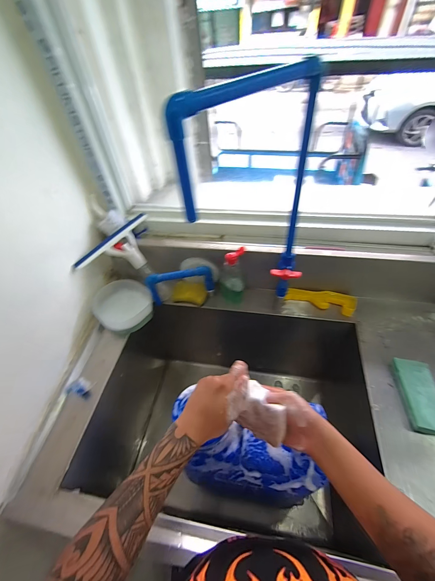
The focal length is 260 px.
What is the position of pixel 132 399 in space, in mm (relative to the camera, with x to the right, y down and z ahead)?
(-330, 421, 1003)

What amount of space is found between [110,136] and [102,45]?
201 millimetres

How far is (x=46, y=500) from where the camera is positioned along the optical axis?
0.471 meters

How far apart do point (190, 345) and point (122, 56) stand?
962 millimetres

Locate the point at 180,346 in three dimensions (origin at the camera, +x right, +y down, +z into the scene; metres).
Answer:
(-0.158, 0.242, 1.116)

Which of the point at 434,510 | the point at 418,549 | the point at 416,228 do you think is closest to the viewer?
the point at 418,549

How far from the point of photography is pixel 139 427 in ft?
3.256

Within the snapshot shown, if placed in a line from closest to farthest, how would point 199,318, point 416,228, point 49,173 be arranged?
1. point 49,173
2. point 416,228
3. point 199,318

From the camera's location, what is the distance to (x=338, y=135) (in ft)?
6.898

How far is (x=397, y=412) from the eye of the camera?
532mm

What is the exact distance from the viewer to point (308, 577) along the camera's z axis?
28.8 cm

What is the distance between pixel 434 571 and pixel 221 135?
8.615ft

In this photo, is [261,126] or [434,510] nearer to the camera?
[434,510]

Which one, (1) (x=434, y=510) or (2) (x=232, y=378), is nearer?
(2) (x=232, y=378)

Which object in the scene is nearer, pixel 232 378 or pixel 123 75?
pixel 232 378

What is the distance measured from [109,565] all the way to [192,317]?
84.5 centimetres

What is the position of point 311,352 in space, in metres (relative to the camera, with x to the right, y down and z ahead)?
(0.346, 0.228, 0.959)

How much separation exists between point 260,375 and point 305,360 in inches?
7.08

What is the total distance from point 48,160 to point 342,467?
2.567 ft

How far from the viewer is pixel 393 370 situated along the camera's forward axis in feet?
1.888

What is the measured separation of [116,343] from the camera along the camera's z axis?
687 mm

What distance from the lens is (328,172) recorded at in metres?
2.182

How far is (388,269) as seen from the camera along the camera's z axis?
985 mm
